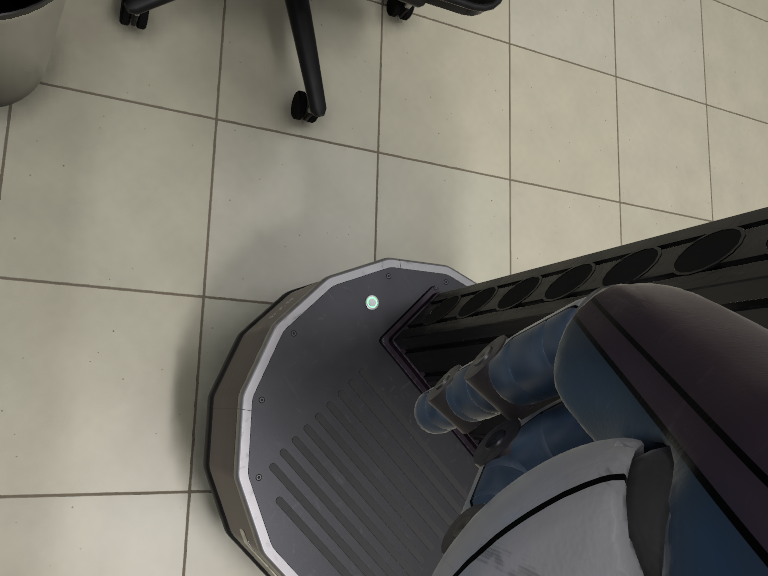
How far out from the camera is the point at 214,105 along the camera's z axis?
1.191 m

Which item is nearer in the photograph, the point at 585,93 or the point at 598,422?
the point at 598,422

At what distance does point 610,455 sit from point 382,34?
4.549 ft

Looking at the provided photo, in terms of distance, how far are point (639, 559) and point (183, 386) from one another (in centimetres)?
109.4

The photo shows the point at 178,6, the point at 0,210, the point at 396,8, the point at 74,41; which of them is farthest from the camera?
the point at 396,8

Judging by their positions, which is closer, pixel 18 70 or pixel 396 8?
pixel 18 70

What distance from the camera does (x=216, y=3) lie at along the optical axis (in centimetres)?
121.9

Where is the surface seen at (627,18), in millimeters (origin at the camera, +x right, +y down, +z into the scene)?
(585, -648, 1687)

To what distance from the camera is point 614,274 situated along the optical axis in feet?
2.165

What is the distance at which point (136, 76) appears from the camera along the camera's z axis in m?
1.138

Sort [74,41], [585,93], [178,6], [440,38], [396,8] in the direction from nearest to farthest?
[74,41] → [178,6] → [396,8] → [440,38] → [585,93]

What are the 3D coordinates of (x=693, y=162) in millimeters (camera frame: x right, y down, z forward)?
(758, -307, 1721)

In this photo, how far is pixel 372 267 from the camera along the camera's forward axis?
100.6 cm

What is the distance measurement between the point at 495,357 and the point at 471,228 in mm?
1264

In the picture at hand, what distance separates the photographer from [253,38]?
48.84 inches

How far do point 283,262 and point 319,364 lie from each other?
1.015ft

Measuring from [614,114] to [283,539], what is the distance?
3.997 ft

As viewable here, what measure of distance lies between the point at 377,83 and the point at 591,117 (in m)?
0.539

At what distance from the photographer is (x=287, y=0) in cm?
115.7

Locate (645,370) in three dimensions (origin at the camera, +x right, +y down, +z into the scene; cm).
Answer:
(3.2, 1.0, 8.6)

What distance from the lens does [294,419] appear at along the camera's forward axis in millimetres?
921

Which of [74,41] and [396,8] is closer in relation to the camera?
[74,41]

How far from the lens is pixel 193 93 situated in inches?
46.35
